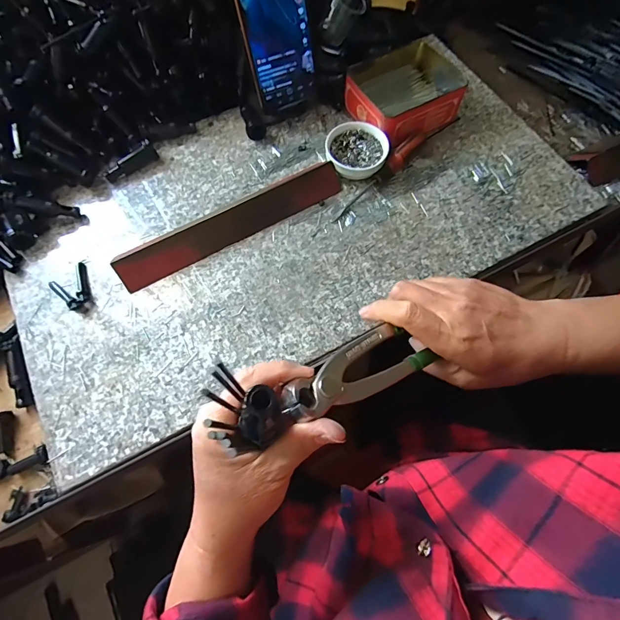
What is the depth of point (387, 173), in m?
0.42
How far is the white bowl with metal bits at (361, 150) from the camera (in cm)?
43.2
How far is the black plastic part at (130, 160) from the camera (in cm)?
43.1
